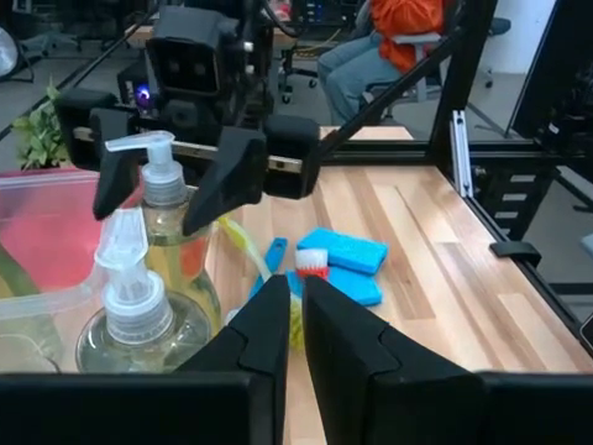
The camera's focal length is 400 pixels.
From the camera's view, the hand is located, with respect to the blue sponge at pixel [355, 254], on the left.
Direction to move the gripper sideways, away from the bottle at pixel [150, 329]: right.
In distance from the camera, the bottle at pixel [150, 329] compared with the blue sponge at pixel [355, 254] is closer.
